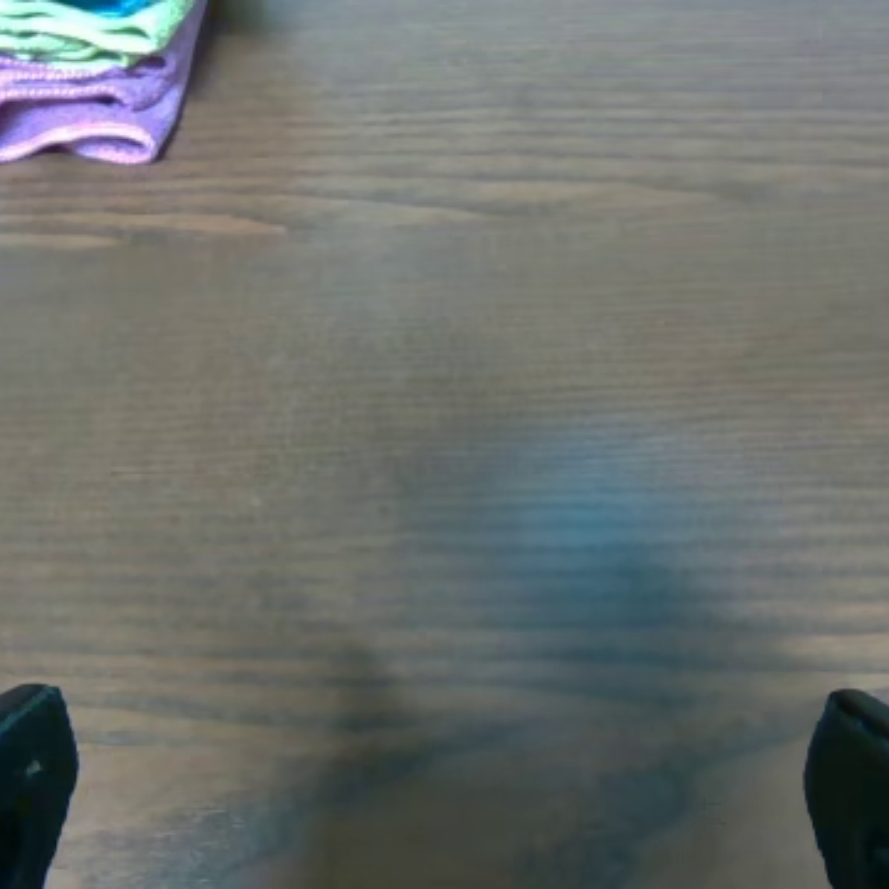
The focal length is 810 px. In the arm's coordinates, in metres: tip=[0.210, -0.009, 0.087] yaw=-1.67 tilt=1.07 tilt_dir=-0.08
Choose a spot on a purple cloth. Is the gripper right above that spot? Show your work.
Purple cloth: pixel (23, 107)
Going straight down, the gripper lands at: (445, 857)
Gap right in the picture ≈ -0.167 m
Gap up in the picture ≈ 0.262 m
Picture right, in the arm's axes = (cos(yaw), sin(yaw)) = (cos(-1.67), sin(-1.67)) = (-0.099, -0.995)
Picture up, in the arm's axes = (-sin(yaw), cos(yaw)) = (0.995, -0.099)
Move = gap right · picture right + gap up · picture up = -0.167 · (-0.099, -0.995) + 0.262 · (0.995, -0.099) = (0.277, 0.140) m
Goal = tip + move = (0.210, -0.009) + (0.277, 0.140) = (0.487, 0.131) m
Length of the move = √(0.277² + 0.140²) = 0.310 m
Lined up (within 0.02 m)? 0.310 ≥ 0.02, so no
